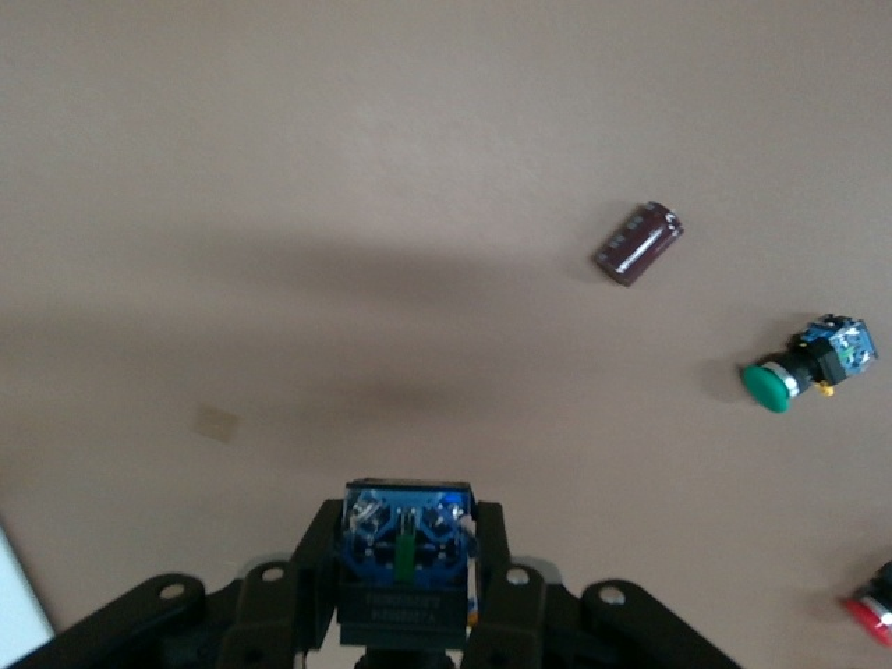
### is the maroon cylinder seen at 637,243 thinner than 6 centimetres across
yes

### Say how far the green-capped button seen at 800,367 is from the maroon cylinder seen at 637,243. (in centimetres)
approximately 14.9 centimetres

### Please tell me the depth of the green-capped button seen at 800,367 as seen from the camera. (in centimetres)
approximately 36.9 centimetres

